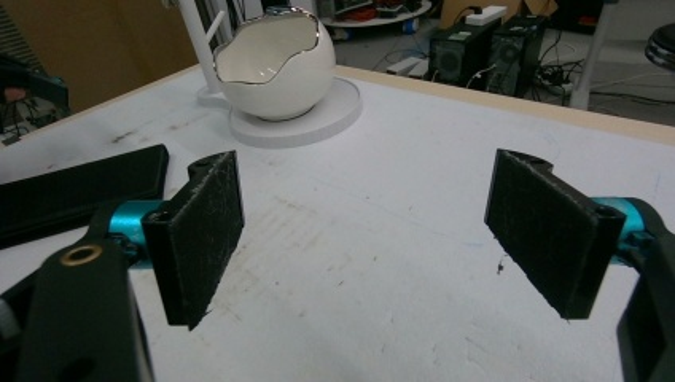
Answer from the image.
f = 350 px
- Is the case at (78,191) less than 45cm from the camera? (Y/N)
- Y.
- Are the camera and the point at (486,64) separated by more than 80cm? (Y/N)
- Y.
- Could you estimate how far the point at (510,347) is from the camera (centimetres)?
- 18.8cm.
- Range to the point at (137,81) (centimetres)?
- 178.1cm.
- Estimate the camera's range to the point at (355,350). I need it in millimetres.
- 197mm.
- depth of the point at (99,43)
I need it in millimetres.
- 1606mm.
